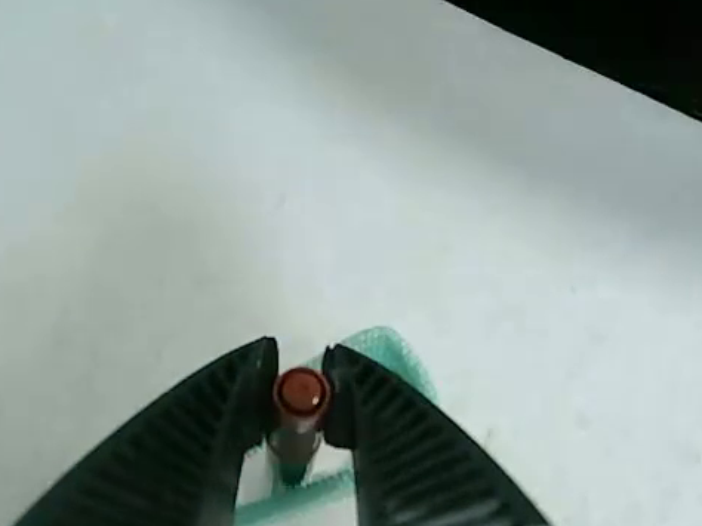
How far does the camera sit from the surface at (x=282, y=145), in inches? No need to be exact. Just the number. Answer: 15
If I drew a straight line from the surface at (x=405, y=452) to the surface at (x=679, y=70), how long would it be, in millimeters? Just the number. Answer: 468
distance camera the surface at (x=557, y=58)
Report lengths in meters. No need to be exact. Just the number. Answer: 0.42
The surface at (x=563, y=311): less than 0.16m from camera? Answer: No
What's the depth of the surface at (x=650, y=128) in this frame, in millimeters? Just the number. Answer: 405
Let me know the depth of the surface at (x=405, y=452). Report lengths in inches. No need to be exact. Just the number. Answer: 4
